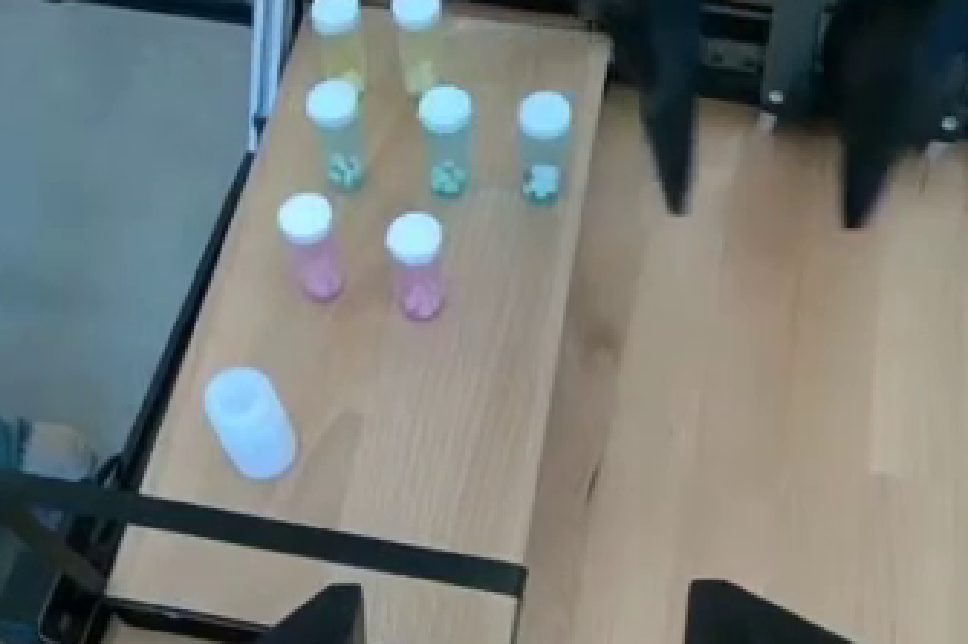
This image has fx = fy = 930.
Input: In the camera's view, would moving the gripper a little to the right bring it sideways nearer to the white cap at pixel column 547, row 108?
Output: Yes
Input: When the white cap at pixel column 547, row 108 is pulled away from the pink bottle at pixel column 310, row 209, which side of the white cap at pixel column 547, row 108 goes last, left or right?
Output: Left
